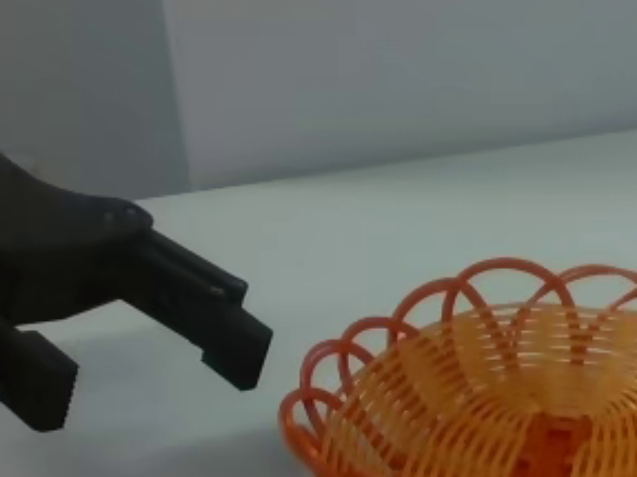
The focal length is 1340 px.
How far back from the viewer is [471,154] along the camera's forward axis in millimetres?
844

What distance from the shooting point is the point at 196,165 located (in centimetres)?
81.7

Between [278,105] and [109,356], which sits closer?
[109,356]

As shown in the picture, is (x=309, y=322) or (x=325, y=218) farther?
(x=325, y=218)

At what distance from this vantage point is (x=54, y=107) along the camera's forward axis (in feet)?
3.57

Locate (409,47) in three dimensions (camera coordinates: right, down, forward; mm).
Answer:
(55, -115, 823)

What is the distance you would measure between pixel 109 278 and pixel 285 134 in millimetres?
453

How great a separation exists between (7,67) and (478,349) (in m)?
0.73

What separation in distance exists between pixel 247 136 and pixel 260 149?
0.01 metres

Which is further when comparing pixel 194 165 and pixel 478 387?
pixel 194 165

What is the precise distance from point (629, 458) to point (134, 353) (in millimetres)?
246

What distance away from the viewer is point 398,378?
1.307 feet

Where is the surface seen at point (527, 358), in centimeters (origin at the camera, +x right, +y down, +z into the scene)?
(6.6, 3.8, 42.1)

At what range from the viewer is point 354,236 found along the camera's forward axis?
0.68 meters

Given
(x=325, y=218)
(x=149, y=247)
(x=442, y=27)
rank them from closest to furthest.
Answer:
1. (x=149, y=247)
2. (x=325, y=218)
3. (x=442, y=27)

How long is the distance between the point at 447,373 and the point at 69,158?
737mm

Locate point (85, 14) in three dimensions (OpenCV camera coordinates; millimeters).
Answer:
(-175, -169, 1070)

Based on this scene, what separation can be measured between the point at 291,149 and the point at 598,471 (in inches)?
19.40

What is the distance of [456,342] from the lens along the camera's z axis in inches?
16.42

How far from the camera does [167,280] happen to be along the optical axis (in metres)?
0.38

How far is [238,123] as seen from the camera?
0.81 metres

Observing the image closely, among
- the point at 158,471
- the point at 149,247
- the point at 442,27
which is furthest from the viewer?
the point at 442,27

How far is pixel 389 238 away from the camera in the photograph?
0.68 meters
